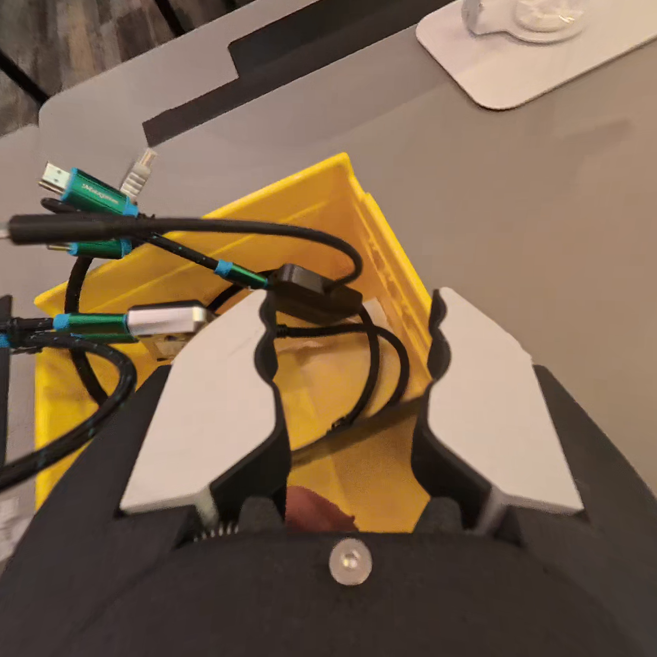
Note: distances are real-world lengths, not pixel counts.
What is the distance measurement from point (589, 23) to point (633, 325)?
30.9cm

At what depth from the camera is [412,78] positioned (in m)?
0.351

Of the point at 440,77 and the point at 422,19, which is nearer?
the point at 440,77

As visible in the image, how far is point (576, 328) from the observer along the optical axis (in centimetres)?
23.6

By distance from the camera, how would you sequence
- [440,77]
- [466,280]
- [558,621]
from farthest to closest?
[440,77]
[466,280]
[558,621]

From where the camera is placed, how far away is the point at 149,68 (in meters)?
0.469

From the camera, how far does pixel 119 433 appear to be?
0.076 metres

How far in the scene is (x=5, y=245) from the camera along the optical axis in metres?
0.429

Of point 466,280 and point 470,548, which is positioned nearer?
point 470,548

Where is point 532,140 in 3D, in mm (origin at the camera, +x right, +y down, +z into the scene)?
(183, -167, 293)

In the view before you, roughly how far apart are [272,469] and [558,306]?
9.94 inches

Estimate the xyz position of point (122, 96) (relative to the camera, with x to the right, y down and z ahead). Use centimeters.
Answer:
(-26.2, -29.8, 46.1)

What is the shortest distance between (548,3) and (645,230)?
26.5 cm

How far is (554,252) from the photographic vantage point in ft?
0.842

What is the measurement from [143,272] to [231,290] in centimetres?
5.6

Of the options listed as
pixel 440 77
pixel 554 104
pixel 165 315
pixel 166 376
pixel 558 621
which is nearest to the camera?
pixel 558 621

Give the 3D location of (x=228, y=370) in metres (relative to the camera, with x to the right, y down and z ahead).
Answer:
(-0.025, 0.011, 0.090)

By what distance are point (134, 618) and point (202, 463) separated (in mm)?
25

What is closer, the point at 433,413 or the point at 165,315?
the point at 433,413

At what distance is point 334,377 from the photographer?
26.8 centimetres

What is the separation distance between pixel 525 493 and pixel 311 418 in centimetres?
21.2

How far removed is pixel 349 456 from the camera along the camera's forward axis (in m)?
0.245

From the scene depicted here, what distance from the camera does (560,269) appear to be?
0.824 feet
